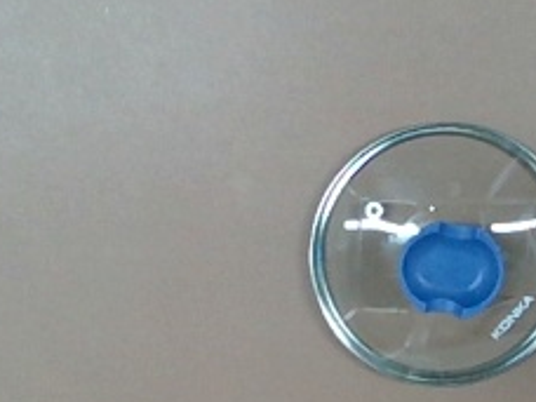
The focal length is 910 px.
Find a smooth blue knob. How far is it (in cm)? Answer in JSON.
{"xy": [452, 259], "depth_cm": 53.7}
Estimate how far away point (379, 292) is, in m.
0.603
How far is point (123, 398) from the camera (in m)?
0.620
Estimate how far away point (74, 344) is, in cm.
61.3
